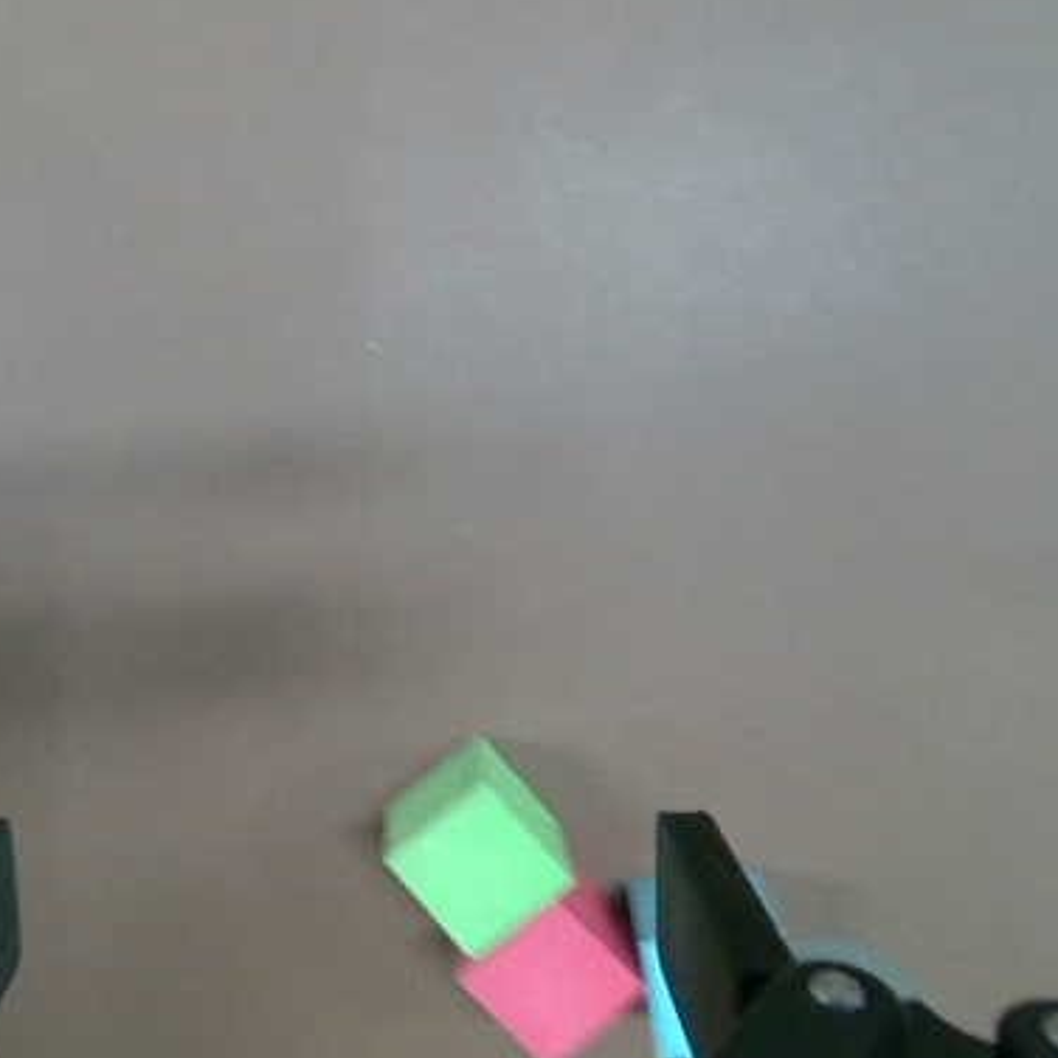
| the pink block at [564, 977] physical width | 7.2 cm |
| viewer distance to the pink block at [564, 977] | 48.3 cm |
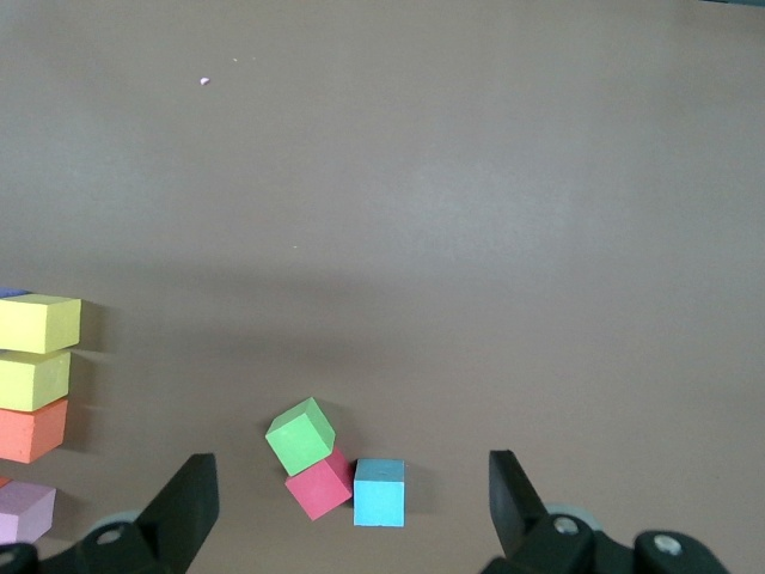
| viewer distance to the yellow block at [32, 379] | 54.9 cm |
